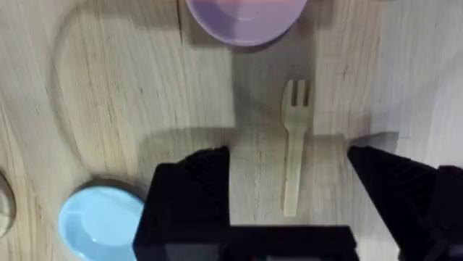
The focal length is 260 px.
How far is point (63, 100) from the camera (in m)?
0.19
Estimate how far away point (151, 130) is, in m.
0.20
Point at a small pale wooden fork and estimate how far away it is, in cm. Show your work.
Position in the image: (294, 145)
Opposite edges: (295, 79), (298, 199)
Apparent size = √((298 − 295)² + (199 − 79)²) = 120 px
True size ≈ 9.9 cm
Distance = focal length × true size ÷ apparent size = 260 × 9.9 ÷ 120 = 21.4 cm
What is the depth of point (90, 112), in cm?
19.7
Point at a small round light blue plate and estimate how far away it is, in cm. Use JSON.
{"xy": [98, 221], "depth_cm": 22.3}
